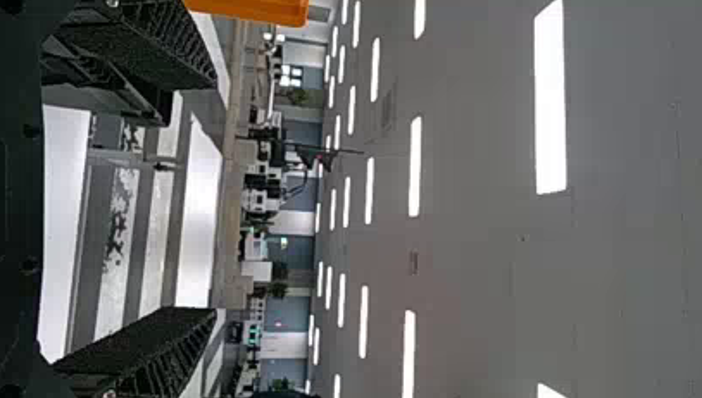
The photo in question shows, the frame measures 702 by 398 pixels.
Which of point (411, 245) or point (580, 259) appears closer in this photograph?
point (580, 259)

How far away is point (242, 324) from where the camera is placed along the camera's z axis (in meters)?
10.666

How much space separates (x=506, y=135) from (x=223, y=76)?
4.727 metres

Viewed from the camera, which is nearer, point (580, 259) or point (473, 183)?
point (580, 259)

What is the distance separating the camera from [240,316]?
35.724 feet

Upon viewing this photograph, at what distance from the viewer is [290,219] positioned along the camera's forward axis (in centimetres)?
1186.4

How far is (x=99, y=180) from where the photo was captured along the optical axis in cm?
219.8

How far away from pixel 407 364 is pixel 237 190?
497.1cm

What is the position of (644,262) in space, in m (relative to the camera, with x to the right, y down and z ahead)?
(1.329, 0.289, 1.657)

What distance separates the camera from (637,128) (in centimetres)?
173.2

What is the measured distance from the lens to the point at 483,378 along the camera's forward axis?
114.08 inches

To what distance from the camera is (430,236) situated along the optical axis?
13.635 ft

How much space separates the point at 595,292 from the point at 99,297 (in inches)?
111.96

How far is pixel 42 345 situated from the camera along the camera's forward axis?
514 mm

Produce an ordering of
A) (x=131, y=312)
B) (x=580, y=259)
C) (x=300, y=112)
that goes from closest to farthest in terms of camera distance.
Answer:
(x=580, y=259) < (x=131, y=312) < (x=300, y=112)

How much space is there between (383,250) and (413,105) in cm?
226.1

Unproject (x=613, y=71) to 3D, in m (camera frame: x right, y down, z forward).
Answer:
(1.356, -0.662, 1.893)

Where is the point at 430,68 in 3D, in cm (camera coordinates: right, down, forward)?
(97.3, -161.0, 455.7)

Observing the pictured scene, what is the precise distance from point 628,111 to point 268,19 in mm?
1926

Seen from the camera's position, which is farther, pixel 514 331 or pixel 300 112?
pixel 300 112

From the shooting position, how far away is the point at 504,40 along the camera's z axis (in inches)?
117.07

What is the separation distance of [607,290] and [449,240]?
1.854m

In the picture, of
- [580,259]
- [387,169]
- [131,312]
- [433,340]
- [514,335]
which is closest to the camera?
[580,259]
